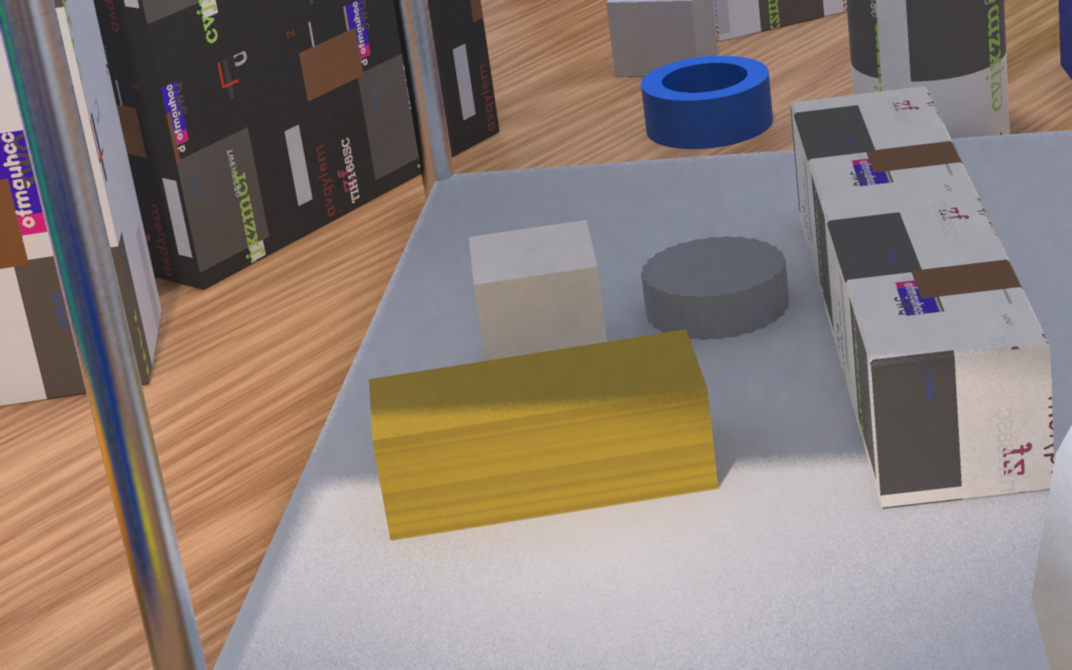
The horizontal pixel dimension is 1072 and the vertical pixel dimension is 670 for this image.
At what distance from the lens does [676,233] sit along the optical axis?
0.719 meters

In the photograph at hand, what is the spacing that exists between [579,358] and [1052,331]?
0.138m

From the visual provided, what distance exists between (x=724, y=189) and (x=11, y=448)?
0.244 meters

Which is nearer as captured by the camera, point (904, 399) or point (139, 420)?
point (139, 420)

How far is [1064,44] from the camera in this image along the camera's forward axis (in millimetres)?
845

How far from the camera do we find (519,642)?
0.517 meters

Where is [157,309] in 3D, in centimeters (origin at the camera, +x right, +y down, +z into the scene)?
(-12.5, -0.8, 74.5)

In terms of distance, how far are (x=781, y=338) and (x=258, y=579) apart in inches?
6.75

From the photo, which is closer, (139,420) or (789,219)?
(139,420)

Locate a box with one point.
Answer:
(921, 303)

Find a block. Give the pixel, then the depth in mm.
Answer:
[537, 290], 620 mm

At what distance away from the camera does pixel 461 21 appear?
2.758ft

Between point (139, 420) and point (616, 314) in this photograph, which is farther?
point (616, 314)

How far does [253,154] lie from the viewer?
773 mm

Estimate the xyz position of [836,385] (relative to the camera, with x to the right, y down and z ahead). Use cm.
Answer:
(8.1, 1.4, 61.1)

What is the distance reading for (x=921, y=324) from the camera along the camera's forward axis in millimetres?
547

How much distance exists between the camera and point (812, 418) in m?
0.596

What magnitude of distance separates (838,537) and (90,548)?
20.8 cm

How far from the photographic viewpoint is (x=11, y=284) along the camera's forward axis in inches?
27.06
